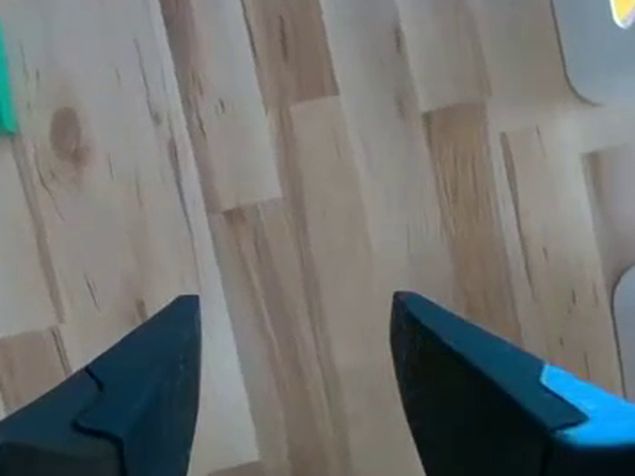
What's the depth of the spot at 168,359 in this frame?
A. 0.123 meters B. 0.030 meters C. 0.077 meters D. 0.048 meters
Answer: C. 0.077 meters
depth of the spot at 280,311
A. 1.593 meters B. 0.726 meters C. 0.331 meters D. 3.496 meters
Answer: C. 0.331 meters
distance camera the spot at 27,6
A. 0.154 meters B. 0.294 meters
Answer: B. 0.294 meters
Camera distance of the spot at 112,258?
A. 0.448 meters B. 0.310 meters C. 0.149 meters D. 0.215 meters
Answer: B. 0.310 meters
At what distance from the camera does the spot at 175,178 appear?
A. 0.636 meters B. 0.315 meters
Answer: B. 0.315 meters
How much is the distance from the spot at 162,96 to the spot at 241,457?
A. 0.121 meters B. 0.625 meters C. 0.209 meters D. 0.361 meters
Answer: C. 0.209 meters
Based on this photo, what's the distance between the spot at 280,311 and the spot at 168,359?
A. 0.555 meters B. 0.255 meters
Answer: B. 0.255 meters
Find the distance between the spot at 241,457 and the camera.
A. 0.174 meters B. 0.091 meters C. 0.330 meters D. 0.048 meters
Answer: C. 0.330 meters
